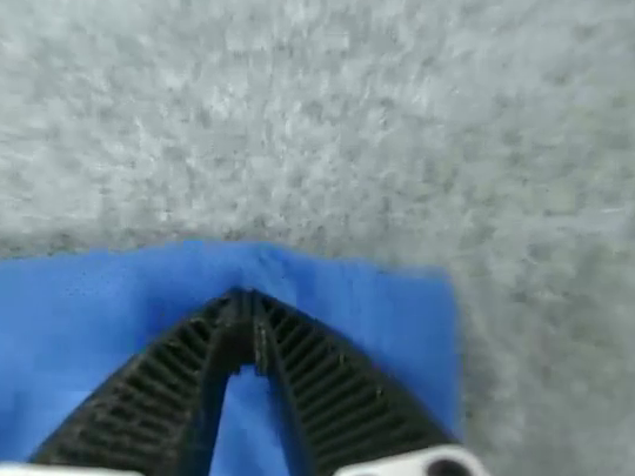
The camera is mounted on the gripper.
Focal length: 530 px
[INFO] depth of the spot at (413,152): 130 millimeters
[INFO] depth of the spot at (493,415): 146 millimeters
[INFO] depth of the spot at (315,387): 98 millimeters
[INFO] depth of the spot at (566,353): 142 millimeters
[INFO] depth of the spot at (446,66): 125 millimeters
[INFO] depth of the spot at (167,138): 124 millimeters
